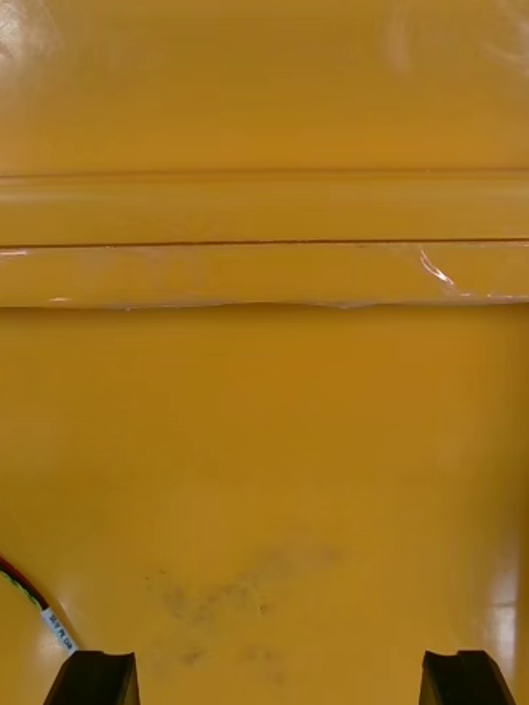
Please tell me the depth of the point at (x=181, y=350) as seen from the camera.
approx. 9.2 inches
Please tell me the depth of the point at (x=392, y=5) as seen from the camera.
approx. 8.1 inches
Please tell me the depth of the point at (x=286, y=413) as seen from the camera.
approx. 9.4 inches
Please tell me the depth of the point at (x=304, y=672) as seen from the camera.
approx. 10.4 inches
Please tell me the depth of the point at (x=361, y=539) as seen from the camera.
approx. 9.9 inches
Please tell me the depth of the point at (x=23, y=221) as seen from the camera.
approx. 6.3 inches
